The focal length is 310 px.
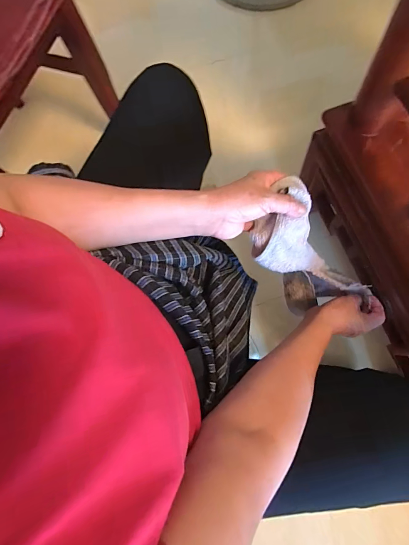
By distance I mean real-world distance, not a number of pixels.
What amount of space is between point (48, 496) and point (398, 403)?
0.405 metres

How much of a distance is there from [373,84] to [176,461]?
0.534 meters

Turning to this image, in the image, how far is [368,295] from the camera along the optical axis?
1.608ft

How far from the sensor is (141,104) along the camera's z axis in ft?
1.619

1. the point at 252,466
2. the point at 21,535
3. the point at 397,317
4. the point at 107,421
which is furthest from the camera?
the point at 397,317

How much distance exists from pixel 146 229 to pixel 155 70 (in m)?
0.264

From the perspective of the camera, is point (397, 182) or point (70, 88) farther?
point (70, 88)

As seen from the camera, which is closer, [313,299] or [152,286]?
[152,286]

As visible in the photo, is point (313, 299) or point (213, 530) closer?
point (213, 530)

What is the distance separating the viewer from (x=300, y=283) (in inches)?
19.46

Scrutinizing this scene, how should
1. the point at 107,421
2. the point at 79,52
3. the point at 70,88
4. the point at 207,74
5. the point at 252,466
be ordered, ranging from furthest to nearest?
the point at 207,74 > the point at 70,88 > the point at 79,52 > the point at 252,466 > the point at 107,421

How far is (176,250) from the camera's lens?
1.308 feet

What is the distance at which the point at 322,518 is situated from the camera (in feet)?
2.811

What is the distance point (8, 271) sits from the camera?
0.180m

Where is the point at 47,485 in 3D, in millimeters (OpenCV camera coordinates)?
(-61, 84, 131)

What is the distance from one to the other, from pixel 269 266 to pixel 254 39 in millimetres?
1517

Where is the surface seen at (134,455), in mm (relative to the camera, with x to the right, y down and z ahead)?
(-33, 90, 157)

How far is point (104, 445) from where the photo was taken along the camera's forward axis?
149 mm

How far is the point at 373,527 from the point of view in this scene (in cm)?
80.3

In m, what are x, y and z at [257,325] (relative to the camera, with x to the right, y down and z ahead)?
(0.148, 0.143, 0.819)

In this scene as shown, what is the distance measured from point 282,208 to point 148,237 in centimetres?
15.7

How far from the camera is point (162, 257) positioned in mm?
385

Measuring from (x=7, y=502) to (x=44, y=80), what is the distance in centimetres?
118.8
